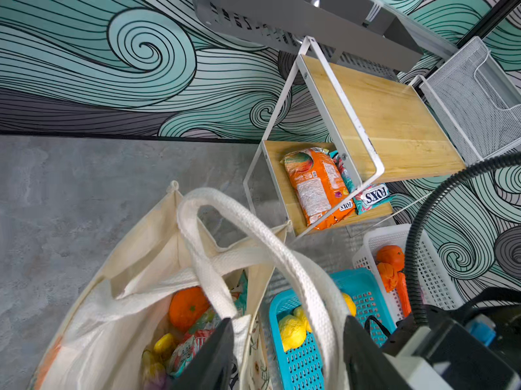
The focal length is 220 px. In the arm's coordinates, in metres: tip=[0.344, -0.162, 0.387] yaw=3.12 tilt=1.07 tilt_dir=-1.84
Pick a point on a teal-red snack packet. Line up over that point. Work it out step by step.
Teal-red snack packet: pixel (190, 348)
Spot straight below the gripper: (286, 327)
Error right in the image ≈ -0.020 m
Error up in the image ≈ -0.006 m
Image right, in the arm's axes = (cos(yaw), sin(yaw)) = (cos(3.12), sin(3.12)) = (-1.000, 0.022)
Image up, in the arm's axes = (-sin(yaw), cos(yaw)) = (-0.022, -1.000)
Move = error right * image right + error up * image up = -0.020 * (-1.000, 0.022) + (-0.006) * (-0.022, -1.000) = (0.020, 0.006) m
Goal = tip + move = (0.344, -0.162) + (0.020, 0.006) = (0.364, -0.156) m
Length of the move = sqrt(0.020^2 + 0.006^2) = 0.021 m
Already lined up (within 0.02 m)? 0.021 >= 0.02, so no
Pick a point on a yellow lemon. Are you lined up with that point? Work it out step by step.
Yellow lemon: pixel (163, 343)
Spot straight below the gripper: (286, 327)
Error right in the image ≈ -0.053 m
Error up in the image ≈ 0.000 m
Image right, in the arm's axes = (cos(yaw), sin(yaw)) = (cos(3.12), sin(3.12)) = (-1.000, 0.022)
Image up, in the arm's axes = (-sin(yaw), cos(yaw)) = (-0.022, -1.000)
Move = error right * image right + error up * image up = -0.053 * (-1.000, 0.022) + 0.000 * (-0.022, -1.000) = (0.053, -0.001) m
Goal = tip + move = (0.344, -0.162) + (0.053, -0.001) = (0.397, -0.163) m
Length of the move = sqrt(0.053^2 + (-0.001)^2) = 0.053 m
Lined up (within 0.02 m)? 0.053 >= 0.02, so no
